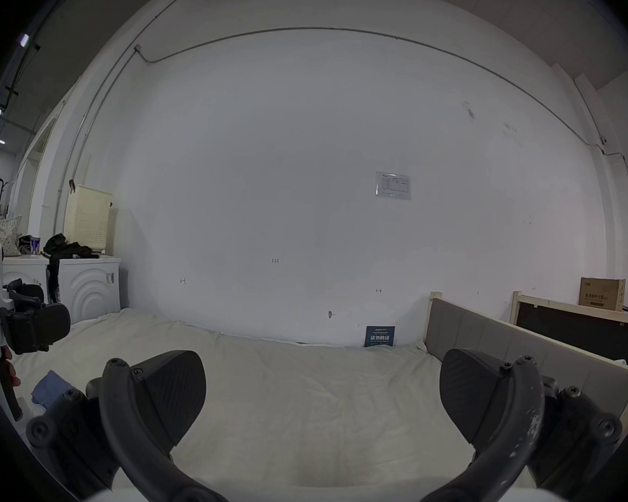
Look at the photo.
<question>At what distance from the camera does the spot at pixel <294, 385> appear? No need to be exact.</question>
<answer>696 millimetres</answer>
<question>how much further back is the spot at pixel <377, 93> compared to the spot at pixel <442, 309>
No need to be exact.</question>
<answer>271 millimetres</answer>
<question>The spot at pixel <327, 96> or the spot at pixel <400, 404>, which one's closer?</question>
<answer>the spot at pixel <400, 404></answer>
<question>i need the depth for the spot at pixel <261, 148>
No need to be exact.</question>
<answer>1231 millimetres</answer>
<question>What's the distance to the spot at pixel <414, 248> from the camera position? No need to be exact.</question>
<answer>1164 millimetres</answer>
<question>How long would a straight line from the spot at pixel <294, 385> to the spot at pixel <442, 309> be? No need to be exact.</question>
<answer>799 millimetres</answer>
